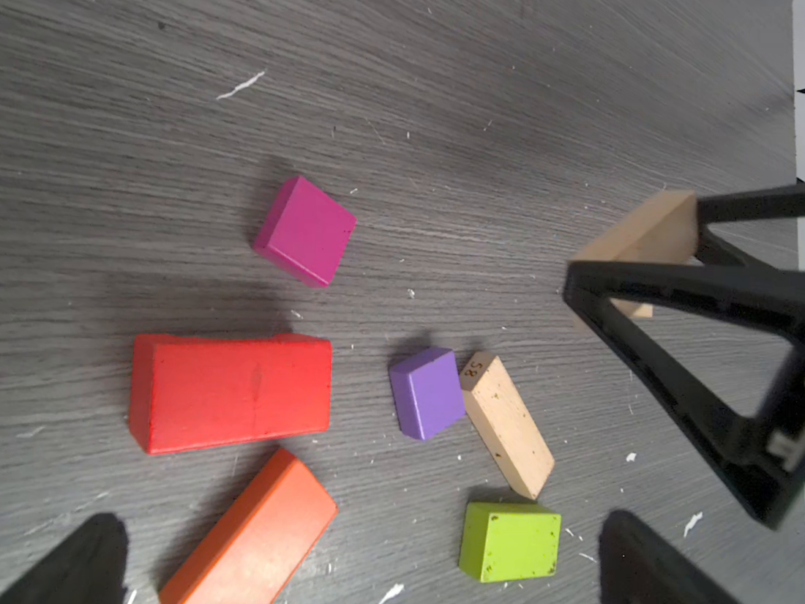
Suppose the gripper picks items starting from the bottom of the frame and working up. Which of the red block at 230,392 or the orange block at 248,557 does it pick second? The red block.
If this photo were flipped upside down, would the orange block at 248,557 appear below the red block at 230,392? No.
Suppose the orange block at 248,557 gets bumped leftward in the photo. Does that move it toward the centre? No.
Is a right pan the correct fix for the red block at 230,392 being off-centre? No.
